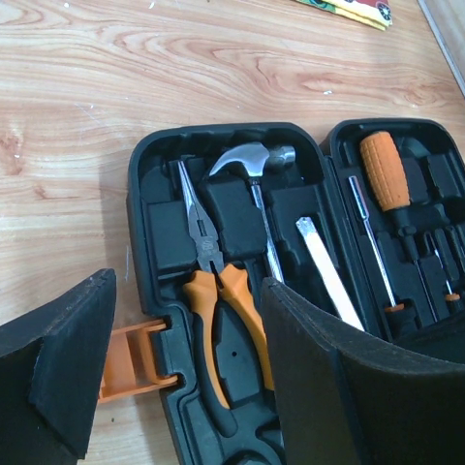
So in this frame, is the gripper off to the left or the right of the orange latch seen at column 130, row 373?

right

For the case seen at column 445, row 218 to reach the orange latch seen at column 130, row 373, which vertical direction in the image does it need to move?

down

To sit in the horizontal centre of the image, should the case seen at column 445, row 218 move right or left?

left

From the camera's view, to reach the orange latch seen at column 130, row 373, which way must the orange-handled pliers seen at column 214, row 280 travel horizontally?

left

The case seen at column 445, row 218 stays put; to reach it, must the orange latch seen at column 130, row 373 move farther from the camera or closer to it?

farther

